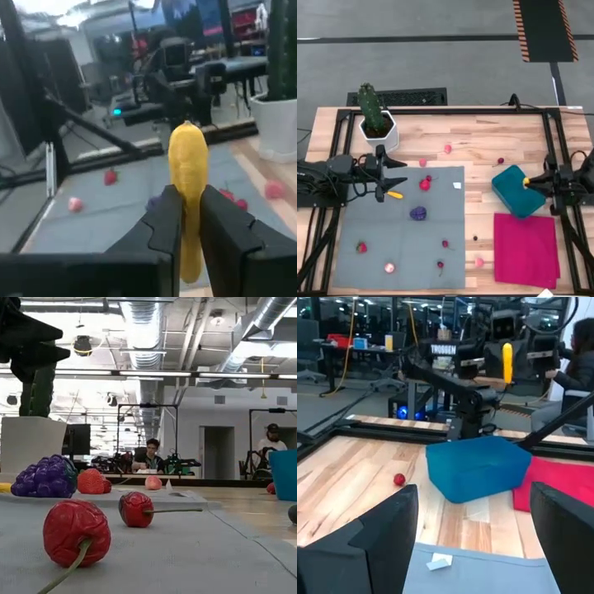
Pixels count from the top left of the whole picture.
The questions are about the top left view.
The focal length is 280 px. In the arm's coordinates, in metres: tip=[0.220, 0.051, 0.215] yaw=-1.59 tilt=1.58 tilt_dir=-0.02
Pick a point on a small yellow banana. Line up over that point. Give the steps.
Small yellow banana: at (187, 175)
Going straight down, the gripper lands at: (189, 194)
Error right in the picture ≈ 0.001 m
Error up in the picture ≈ -0.007 m (as if seen from straight overhead; perspective puts the point's pixel above the landing spot)
Picture right, in the arm's axes = (cos(yaw), sin(yaw)) = (cos(-1.59), sin(-1.59)) = (-0.019, -1.000)
Picture up, in the arm's axes = (-sin(yaw), cos(yaw)) = (1.000, -0.019)
Move = error right * picture right + error up * picture up = 0.001 * (-0.019, -1.000) + (-0.007) * (1.000, -0.019) = (-0.007, -0.001) m
Target = tip + move = (0.220, 0.051) + (-0.007, -0.001) = (0.213, 0.050) m
Distance to move = sqrt((-0.007)^2 + (-0.001)^2) = 0.007 m
Lined up to begin with (within 0.02 m)? 0.007 < 0.02, so yes
